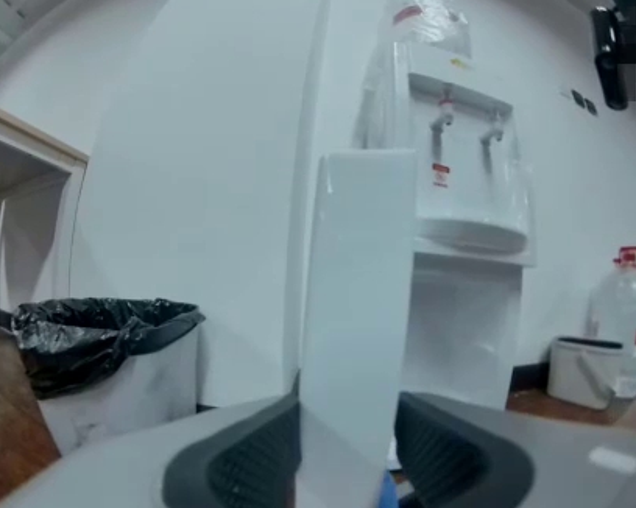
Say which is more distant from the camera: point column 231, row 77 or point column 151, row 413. Point column 231, row 77.
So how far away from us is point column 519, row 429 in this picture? ~4.1 centimeters.
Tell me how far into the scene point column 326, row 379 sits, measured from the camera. ~8.3 centimeters.
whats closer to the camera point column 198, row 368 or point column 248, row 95 Point column 198, row 368.
